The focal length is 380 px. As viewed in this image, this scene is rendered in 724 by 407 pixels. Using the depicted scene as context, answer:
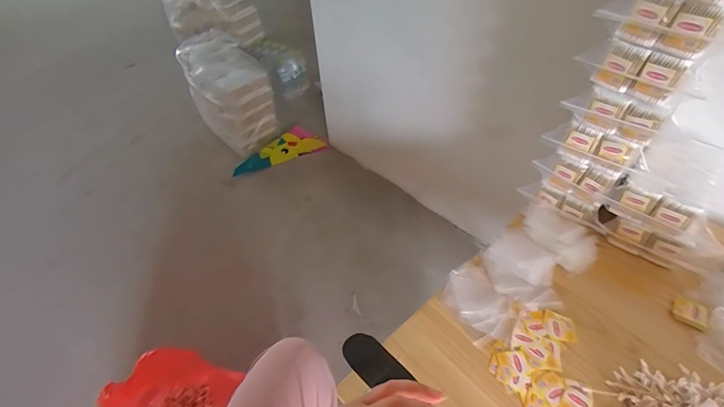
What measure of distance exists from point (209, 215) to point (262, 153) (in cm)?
37.0

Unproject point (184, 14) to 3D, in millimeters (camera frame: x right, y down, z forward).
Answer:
(-1023, -1092, 2189)

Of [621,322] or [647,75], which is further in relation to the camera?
[621,322]

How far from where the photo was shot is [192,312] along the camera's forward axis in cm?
126.6

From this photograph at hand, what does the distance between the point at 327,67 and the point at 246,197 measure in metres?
0.645

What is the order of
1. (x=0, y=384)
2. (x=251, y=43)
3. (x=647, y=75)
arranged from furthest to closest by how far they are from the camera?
1. (x=251, y=43)
2. (x=0, y=384)
3. (x=647, y=75)

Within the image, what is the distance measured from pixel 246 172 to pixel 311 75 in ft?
2.591

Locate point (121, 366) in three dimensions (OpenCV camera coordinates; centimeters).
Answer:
(-78.3, 53.0, 123.2)

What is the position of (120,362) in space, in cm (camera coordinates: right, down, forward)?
(-78.6, 52.0, 123.4)

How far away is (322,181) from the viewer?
66.49 inches

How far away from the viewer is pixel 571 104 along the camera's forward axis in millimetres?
673

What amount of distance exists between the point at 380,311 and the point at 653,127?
2.948 feet

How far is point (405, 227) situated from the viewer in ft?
5.046

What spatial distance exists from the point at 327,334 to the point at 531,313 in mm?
700

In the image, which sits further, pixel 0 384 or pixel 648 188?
pixel 0 384

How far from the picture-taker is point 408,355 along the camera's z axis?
63.8cm

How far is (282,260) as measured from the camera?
1.531 metres

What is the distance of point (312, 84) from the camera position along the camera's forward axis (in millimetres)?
2213

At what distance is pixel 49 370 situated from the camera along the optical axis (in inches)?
44.93

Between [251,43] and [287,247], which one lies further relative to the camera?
[251,43]

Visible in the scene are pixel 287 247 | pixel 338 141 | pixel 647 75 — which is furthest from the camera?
pixel 338 141

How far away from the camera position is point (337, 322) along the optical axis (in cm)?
121.3

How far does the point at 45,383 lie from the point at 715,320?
5.392 feet
